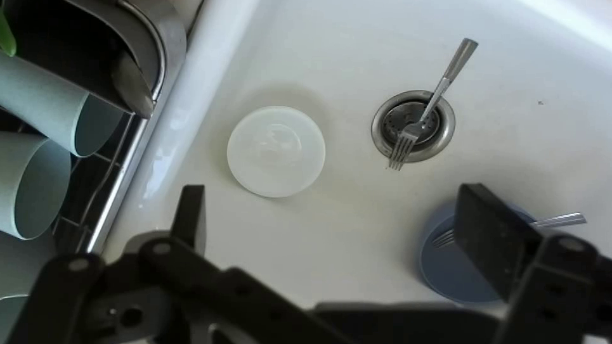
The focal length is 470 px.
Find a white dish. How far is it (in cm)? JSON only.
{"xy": [276, 152], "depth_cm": 65.5}
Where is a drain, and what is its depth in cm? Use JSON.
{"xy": [397, 117], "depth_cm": 65.8}
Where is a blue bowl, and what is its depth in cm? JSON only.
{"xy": [449, 272], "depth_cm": 68.8}
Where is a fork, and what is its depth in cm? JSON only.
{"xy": [561, 221], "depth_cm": 61.8}
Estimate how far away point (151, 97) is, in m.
0.31
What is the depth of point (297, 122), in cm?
63.6
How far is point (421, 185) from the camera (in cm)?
70.1
